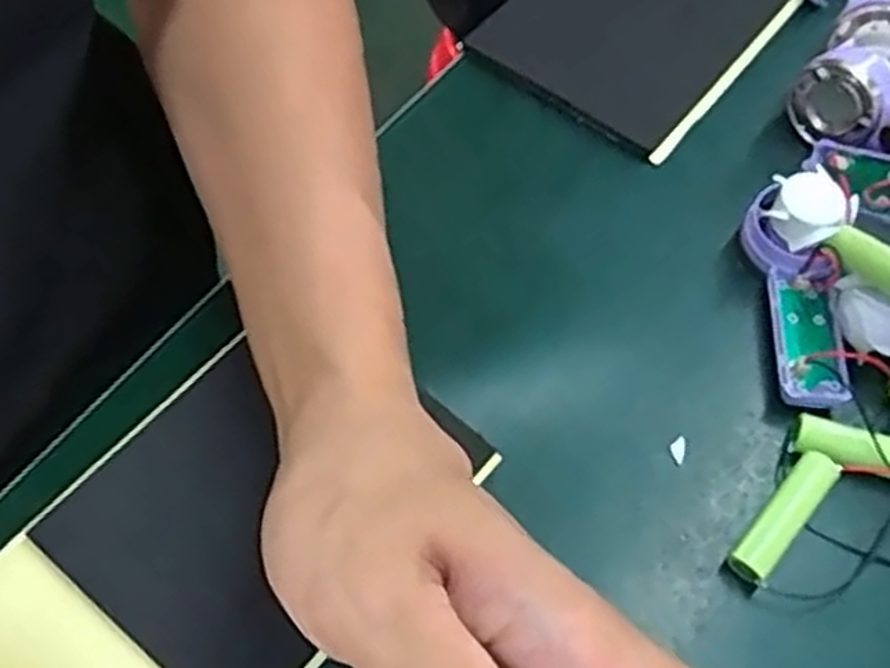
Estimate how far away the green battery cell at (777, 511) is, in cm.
33.2
